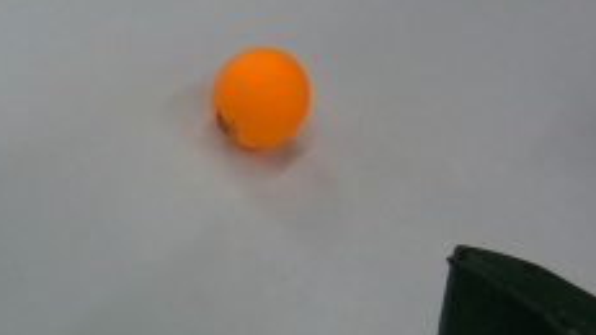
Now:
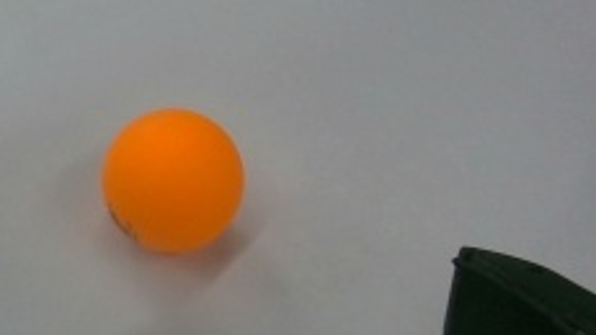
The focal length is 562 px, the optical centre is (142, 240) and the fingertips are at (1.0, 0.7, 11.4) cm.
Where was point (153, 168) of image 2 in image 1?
[252, 83]
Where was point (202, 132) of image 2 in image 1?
[285, 66]
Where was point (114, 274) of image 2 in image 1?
[212, 163]
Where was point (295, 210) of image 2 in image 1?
[341, 134]
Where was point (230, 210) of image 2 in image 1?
[299, 121]
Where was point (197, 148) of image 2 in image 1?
[280, 76]
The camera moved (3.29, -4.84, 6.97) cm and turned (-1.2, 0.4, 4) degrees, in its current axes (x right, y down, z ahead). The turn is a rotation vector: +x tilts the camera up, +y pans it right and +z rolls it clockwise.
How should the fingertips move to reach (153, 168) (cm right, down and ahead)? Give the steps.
In image 1: (252, 83)
Lens distortion: small
Without the rotation = (252, 83) rotated by (1.2, -0.4, -4) degrees = (237, 63)
Parallax in y = 63 - 168 = -105 px
Pixels from centre = 63 - 240 = -177 px
Depth = (focal length * move down - pixels from centre * move ahead) / parallax = (562 * (-4.84) - (-177) * 6.97) / (-105) = (-2720.08 - (-1233.69)) / (-105) = -1486.39 / (-105) = 14.2 cm
Right of the camera = (x - centre x) * depth / focal length = (153 - 142) * 14.2 / 562 = 0.3 cm
Down from the camera = (y - centre y) * depth / focal length = (168 - 240) * 14.2 / 562 = -1.8 cm
From the fingertips = (right, down, depth) - fingertips = (0.3, -1.8, 14.2) - (1.0, 0.7, 11.4) = (-0.7, -2.5, 2.8) cm
Between the fingers? no
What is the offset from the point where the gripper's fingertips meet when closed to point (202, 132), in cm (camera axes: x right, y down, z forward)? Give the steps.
In image 1: (285, 66)
Lens distortion: small
Without the rotation = (285, 66) rotated by (1.2, -0.4, -4) degrees = (269, 44)
Parallax in y = 44 - 132 = -88 px
Pixels from centre = 44 - 240 = -196 px
Depth = (focal length * move down - pixels from centre * move ahead) / parallax = (562 * (-4.84) - (-196) * 6.97) / (-88) = (-2720.08 - (-1366.12)) / (-88) = -1353.96 / (-88) = 15.4 cm
Right of the camera = (x - centre x) * depth / focal length = (202 - 142) * 15.4 / 562 = 1.6 cm
Down from the camera = (y - centre y) * depth / focal length = (132 - 240) * 15.4 / 562 = -3.0 cm
From the fingertips = (right, down, depth) - fingertips = (1.6, -3.0, 15.4) - (1.0, 0.7, 11.4) = (0.6, -3.7, 4.0) cm
Between the fingers? no
